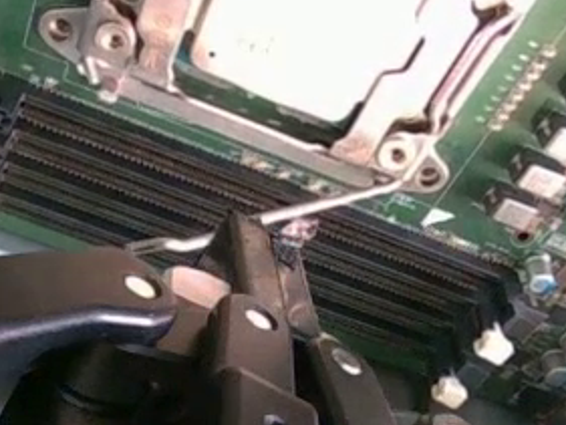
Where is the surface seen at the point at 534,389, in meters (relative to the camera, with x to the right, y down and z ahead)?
(0.076, 0.054, 0.248)

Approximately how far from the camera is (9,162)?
0.194m

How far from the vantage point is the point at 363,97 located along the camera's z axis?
182mm

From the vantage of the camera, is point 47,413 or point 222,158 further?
point 222,158

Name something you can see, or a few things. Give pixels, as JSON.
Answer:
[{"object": "thin wire locking lever", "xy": [351, 198]}]

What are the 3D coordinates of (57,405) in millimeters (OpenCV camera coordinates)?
(-30, 26, 103)

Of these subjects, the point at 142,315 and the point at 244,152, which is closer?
the point at 142,315

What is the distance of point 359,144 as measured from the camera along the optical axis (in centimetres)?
18.9

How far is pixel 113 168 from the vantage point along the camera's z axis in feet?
0.651

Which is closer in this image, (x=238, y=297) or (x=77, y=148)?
(x=238, y=297)

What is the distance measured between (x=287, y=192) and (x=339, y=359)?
85mm

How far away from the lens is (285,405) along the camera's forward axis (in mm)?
96

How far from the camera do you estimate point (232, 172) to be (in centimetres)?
20.1

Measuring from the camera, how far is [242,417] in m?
0.089

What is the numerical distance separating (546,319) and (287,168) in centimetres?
8.8

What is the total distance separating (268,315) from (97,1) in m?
0.085

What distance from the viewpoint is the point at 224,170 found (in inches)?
7.88

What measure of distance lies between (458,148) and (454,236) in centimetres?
2.6
